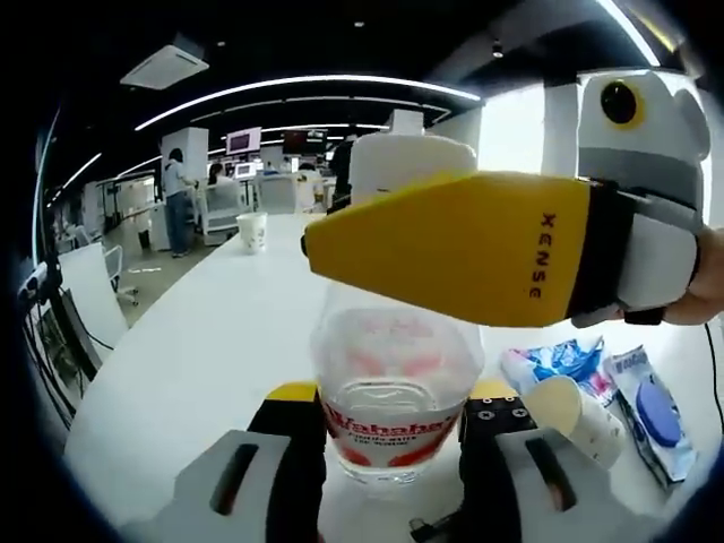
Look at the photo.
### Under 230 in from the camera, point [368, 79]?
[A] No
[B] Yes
B

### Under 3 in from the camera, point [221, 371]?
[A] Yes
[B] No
B

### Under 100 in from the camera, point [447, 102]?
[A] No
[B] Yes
A

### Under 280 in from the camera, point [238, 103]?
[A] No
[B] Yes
B

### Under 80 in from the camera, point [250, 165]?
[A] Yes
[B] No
B

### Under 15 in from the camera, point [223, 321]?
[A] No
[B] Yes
B

